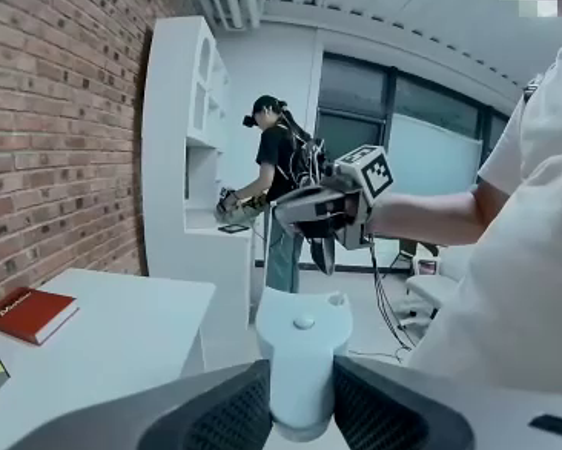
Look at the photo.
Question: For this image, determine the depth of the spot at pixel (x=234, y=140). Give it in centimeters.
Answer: approximately 225.7 cm

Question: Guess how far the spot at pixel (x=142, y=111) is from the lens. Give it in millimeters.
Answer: approximately 1156 mm

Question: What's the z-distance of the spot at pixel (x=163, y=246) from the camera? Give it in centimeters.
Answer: approximately 124.6 cm

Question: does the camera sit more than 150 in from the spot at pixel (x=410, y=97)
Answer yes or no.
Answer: no

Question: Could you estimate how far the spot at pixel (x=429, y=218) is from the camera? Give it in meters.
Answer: approximately 0.367 m

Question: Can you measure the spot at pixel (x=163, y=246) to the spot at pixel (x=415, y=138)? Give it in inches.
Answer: approximately 115.4 in

